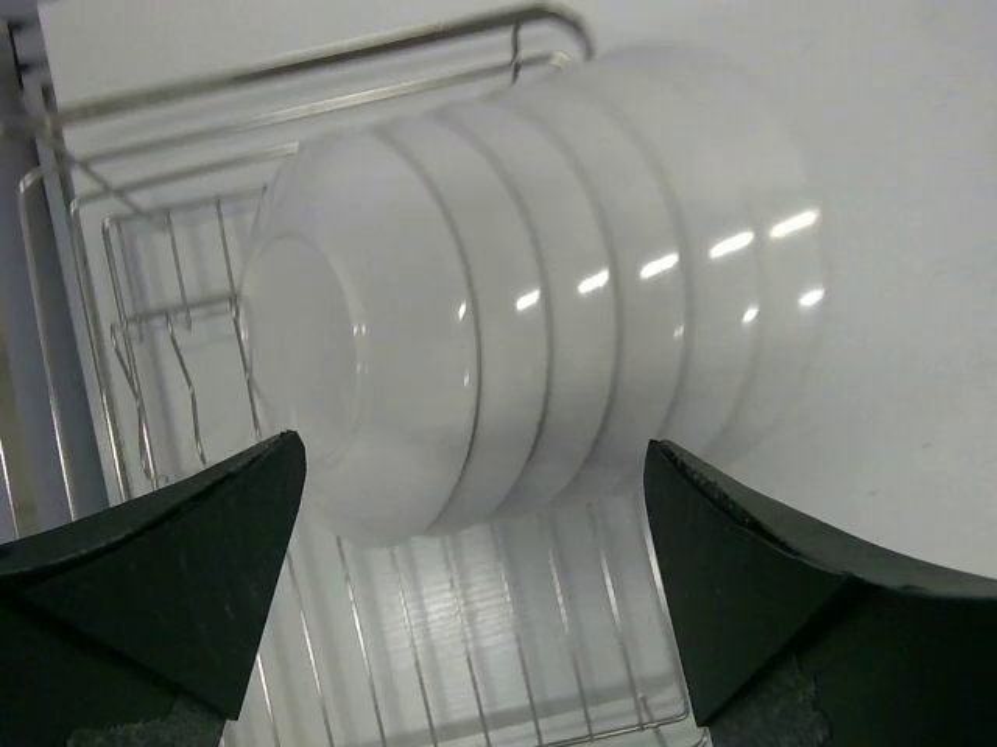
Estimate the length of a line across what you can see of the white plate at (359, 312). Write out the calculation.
Physical span ~ 18.1 cm
Opposite edges: (330, 137), (394, 541)
Span in pixels = sqrt((394 - 330)**2 + (541 - 137)**2) = 409 px
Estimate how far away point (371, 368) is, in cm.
24.5
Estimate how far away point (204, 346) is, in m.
0.39
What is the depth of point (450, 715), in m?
0.37
